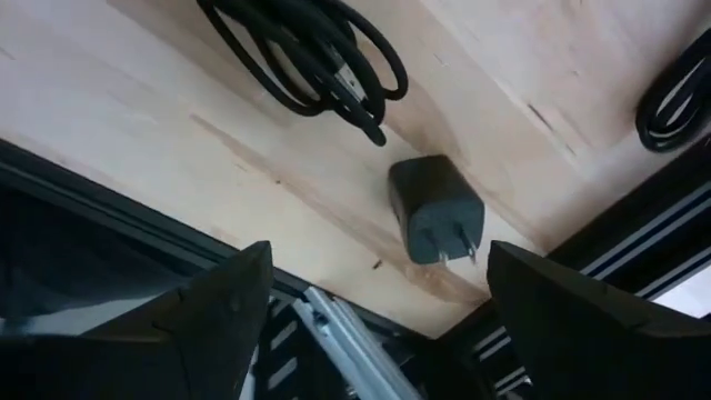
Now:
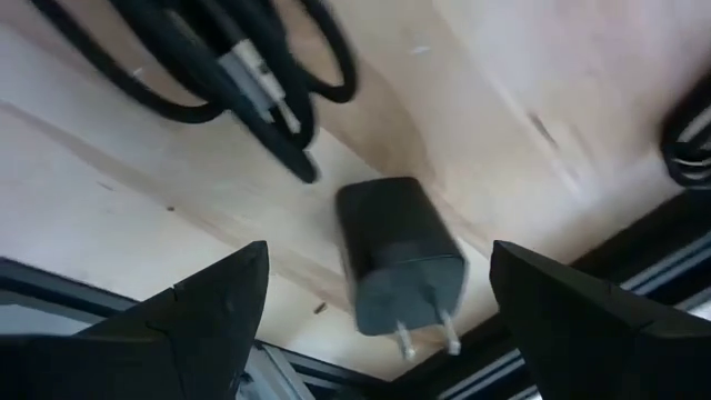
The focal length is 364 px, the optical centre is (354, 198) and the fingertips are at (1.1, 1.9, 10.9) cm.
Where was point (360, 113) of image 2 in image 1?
[405, 110]
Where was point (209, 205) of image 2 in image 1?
[303, 179]
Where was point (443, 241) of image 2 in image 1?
[469, 193]
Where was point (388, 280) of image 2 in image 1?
[429, 217]
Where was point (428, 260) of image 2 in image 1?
[456, 202]
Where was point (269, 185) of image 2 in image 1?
[345, 164]
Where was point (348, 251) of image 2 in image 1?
[401, 207]
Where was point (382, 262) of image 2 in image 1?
[424, 203]
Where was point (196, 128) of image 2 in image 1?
[301, 124]
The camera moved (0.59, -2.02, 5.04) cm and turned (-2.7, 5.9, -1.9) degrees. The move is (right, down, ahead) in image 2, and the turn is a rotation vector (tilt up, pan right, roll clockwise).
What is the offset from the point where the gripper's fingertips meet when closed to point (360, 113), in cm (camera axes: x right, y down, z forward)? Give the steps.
In image 1: (405, 110)
Lens distortion: small
Corrected for the turn = (405, 110) rotated by (2.7, -5.9, 1.9) degrees = (371, 94)
Parallax in y = 94 - 113 = -19 px
Pixels from centre = 94 - 198 = -104 px
Depth = (focal length × move down - pixels from centre × move ahead) / parallax = (364 × (-2.02) - (-104) × 5.04) / (-19) = (-735.28 - (-524.16)) / (-19) = -211.12 / (-19) = 11.1 cm
Right of the camera = (x - centre x) × depth / focal length = (360 - 354) × 11.1 / 364 = 0.2 cm
Down from the camera = (y - centre y) × depth / focal length = (113 - 198) × 11.1 / 364 = -2.6 cm
Offset = (right, down, depth) - fingertips = (0.2, -2.6, 11.1) - (1.1, 1.9, 10.9) = (-0.9, -4.5, 0.2) cm
Is that point where the fingertips would close? no
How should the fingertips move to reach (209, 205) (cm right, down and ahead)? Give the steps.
In image 1: (303, 179)
Lens distortion: small
Corrected for the turn = (303, 179) rotated by (2.7, -5.9, 1.9) degrees = (265, 159)
Parallax in x = 265 - 209 = 56 px
Pixels from centre = 265 - 354 = -89 px
Depth = (focal length × move right - pixels from centre × move ahead) / parallax = (364 × 0.59 - (-89) × 5.04) / 56 = (214.76 - (-448.56)) / 56 = 663.32 / 56 = 11.8 cm
Right of the camera = (x - centre x) × depth / focal length = (209 - 354) × 11.8 / 364 = -4.7 cm
Down from the camera = (y - centre y) × depth / focal length = (205 - 198) × 11.8 / 364 = 0.2 cm
Offset = (right, down, depth) - fingertips = (-4.7, 0.2, 11.8) - (1.1, 1.9, 10.9) = (-5.8, -1.7, 0.9) cm
Is that point where the fingertips would close? no
